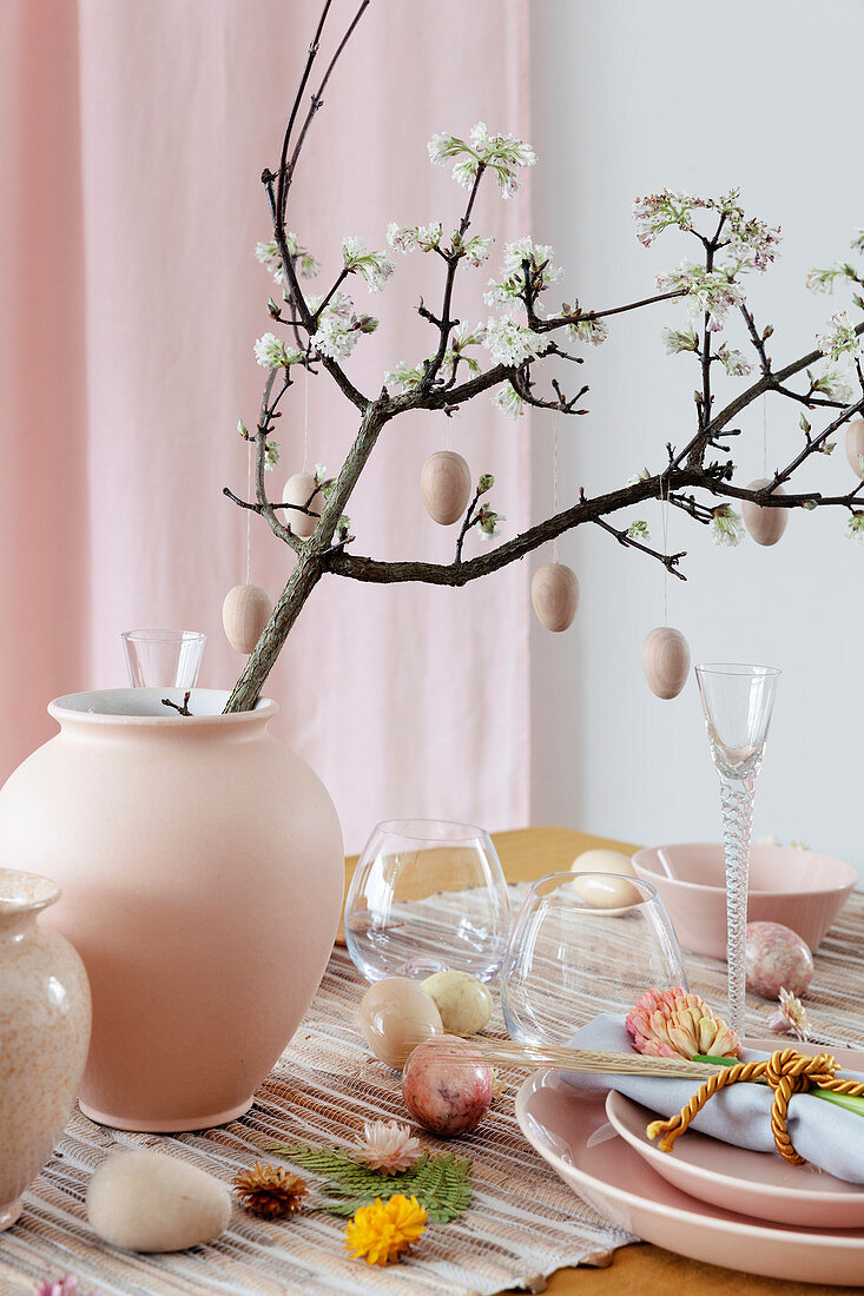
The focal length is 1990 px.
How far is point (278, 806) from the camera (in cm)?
106.6
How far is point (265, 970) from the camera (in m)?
1.048
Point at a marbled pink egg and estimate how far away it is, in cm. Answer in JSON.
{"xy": [447, 1086], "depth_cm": 106.4}
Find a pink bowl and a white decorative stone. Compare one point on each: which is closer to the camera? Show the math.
Pink bowl: pixel (769, 892), depth ≈ 135.7 cm
White decorative stone: pixel (156, 1203), depth ≈ 94.7 cm
Compare the depths: 94.7 < 135.7
Closer to the camera: white decorative stone
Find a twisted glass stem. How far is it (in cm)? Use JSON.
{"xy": [736, 885], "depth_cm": 116.6}
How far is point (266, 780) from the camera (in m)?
1.073
